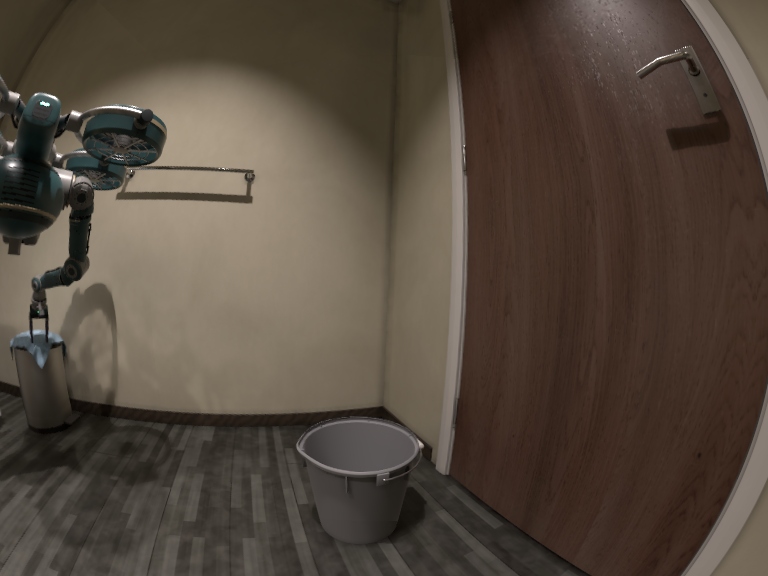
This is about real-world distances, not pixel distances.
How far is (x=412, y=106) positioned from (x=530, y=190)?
0.86 m

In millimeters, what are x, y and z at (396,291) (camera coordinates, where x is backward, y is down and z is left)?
(-1293, 15, -54)

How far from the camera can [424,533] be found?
57.3 centimetres

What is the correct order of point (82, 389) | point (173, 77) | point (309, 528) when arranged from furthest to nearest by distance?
1. point (173, 77)
2. point (82, 389)
3. point (309, 528)

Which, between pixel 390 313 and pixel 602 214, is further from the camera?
pixel 390 313

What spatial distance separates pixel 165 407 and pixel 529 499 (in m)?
1.36

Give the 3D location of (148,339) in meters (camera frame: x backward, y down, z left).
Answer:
(-0.944, 0.212, 0.972)

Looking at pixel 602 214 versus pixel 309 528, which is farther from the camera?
pixel 309 528

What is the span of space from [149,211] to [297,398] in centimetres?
103.4

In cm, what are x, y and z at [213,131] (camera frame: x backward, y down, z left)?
(-103.2, -68.9, 75.1)

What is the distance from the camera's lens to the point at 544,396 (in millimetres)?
568

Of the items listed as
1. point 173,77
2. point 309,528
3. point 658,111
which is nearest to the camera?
point 658,111

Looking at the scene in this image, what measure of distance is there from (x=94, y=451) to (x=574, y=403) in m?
1.46

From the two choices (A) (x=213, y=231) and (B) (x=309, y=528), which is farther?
(A) (x=213, y=231)

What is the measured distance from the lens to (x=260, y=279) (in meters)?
1.14

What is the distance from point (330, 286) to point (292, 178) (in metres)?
0.50

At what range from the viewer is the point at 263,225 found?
1.14 m

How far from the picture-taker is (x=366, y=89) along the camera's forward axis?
1.31 m

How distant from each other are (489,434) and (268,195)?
46.96 inches

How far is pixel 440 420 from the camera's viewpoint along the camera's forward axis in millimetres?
929

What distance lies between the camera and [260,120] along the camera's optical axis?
3.658 ft

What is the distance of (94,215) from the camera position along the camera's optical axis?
2.686 feet

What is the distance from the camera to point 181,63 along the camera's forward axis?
921mm
